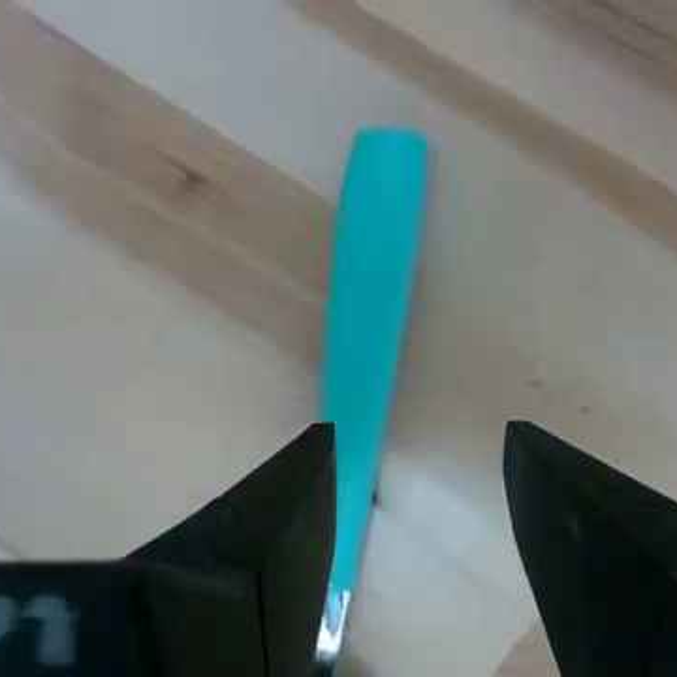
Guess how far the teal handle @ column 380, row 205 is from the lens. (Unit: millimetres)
143
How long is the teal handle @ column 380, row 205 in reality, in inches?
4.5
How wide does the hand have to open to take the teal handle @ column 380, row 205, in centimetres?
1.8
